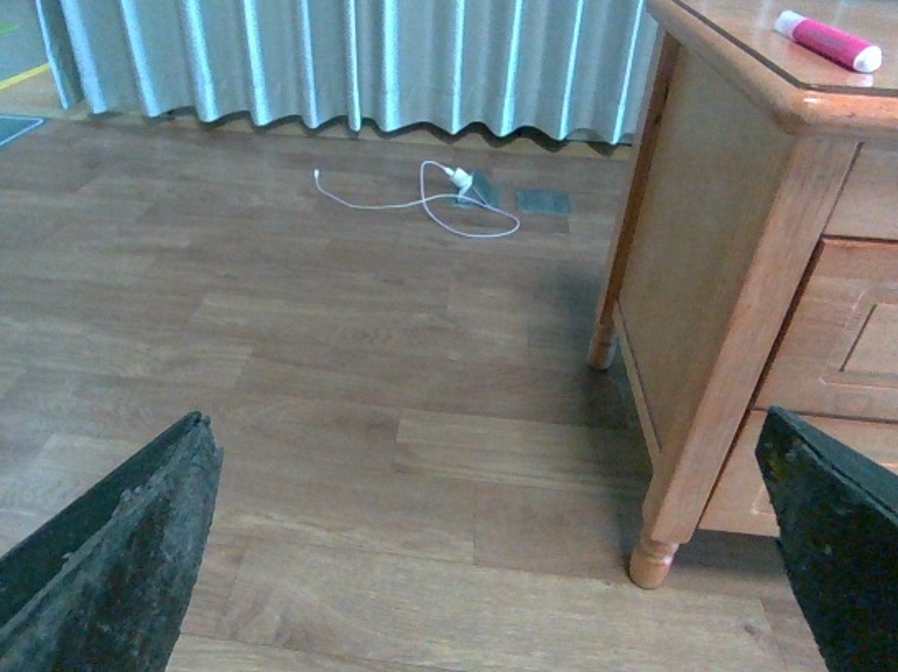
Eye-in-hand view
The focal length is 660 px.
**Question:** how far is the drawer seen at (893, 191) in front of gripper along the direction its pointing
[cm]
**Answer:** about 31.3 cm

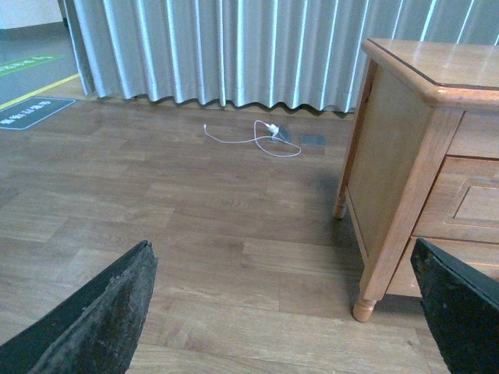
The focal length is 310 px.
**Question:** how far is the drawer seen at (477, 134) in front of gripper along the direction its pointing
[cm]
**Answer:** about 31.2 cm

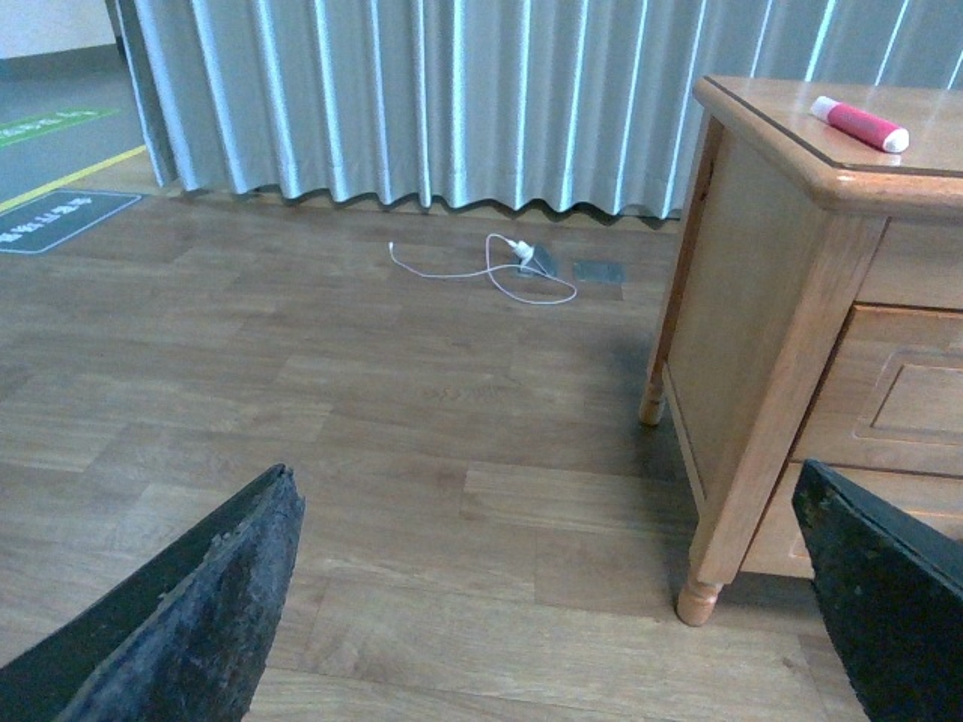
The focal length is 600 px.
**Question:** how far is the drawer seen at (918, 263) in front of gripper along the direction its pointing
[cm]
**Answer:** about 31.2 cm

